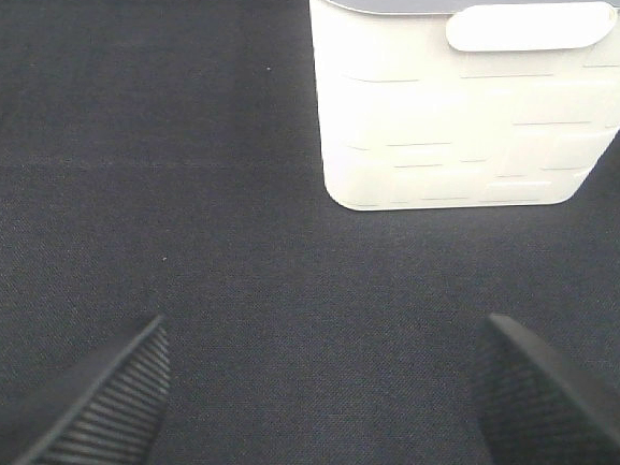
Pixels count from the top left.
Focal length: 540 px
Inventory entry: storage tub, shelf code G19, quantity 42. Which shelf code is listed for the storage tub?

G19

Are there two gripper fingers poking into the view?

Yes, there are two.

If I'm looking through this camera, how far away is the spot at pixel x=513, y=52? Measure in centimetres.

~28.8 cm

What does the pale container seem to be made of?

Plastic, by the look of it

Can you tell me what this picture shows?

A white container with a handle-like rim piece sits on a dark, fabric-like surface, with two blurry ridged gripper fingers at the bottom corners.

What's the depth of the white bin seen at x=477, y=95 in this frame? Measure in centimetres.

~31.5 cm

